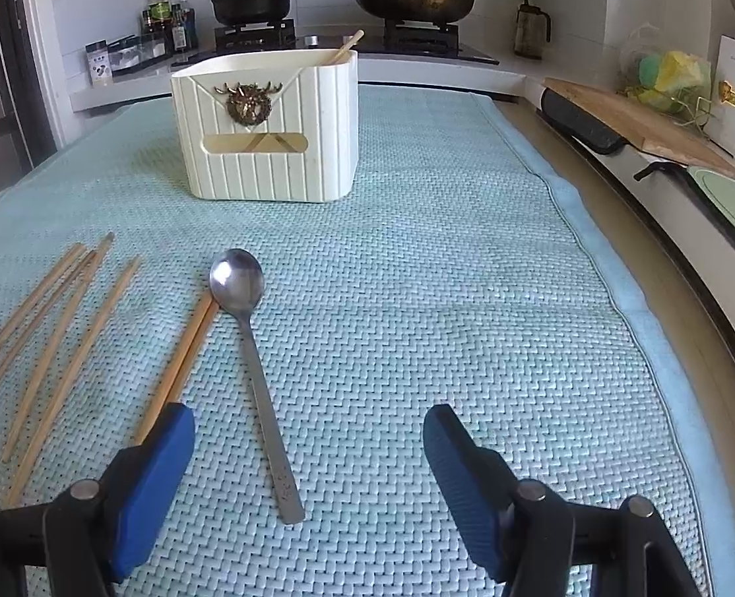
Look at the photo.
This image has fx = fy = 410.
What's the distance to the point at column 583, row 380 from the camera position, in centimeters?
21.9 centimeters
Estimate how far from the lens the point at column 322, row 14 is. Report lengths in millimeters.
1076 millimeters
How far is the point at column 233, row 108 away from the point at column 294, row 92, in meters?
0.054 meters
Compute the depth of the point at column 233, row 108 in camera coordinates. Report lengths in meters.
0.296 meters
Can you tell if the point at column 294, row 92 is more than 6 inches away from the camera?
yes
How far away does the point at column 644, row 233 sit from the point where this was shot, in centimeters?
36.3 centimeters
